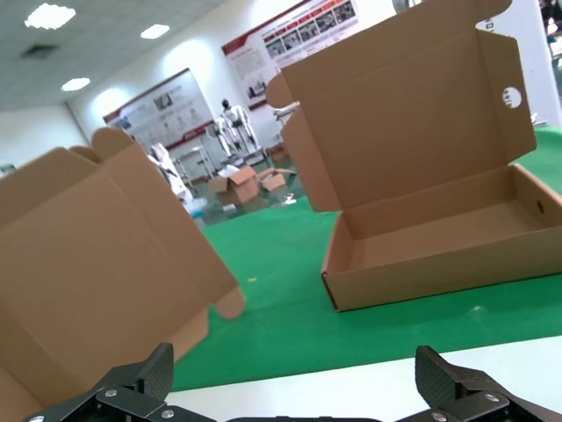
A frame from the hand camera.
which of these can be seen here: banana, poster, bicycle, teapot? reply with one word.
poster
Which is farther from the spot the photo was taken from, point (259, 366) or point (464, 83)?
Point (464, 83)
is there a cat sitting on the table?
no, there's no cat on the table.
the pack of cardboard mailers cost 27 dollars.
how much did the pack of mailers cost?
27 dollars
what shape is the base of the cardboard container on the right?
it's a shallow rectangle.
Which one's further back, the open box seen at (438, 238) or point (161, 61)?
Point (161, 61)
